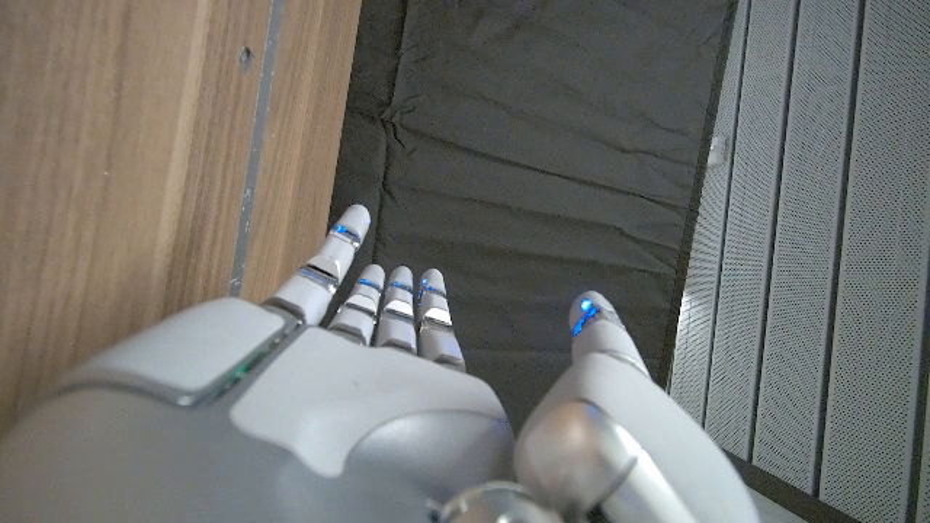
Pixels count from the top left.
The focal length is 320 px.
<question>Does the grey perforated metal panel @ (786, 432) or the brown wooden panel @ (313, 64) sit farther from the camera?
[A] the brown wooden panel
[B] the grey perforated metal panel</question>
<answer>B</answer>
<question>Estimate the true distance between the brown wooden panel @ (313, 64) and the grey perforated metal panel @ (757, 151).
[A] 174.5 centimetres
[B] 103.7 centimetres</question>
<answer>A</answer>
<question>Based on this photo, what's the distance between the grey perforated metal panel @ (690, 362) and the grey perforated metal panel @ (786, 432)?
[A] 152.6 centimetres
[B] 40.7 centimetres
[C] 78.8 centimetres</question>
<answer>B</answer>
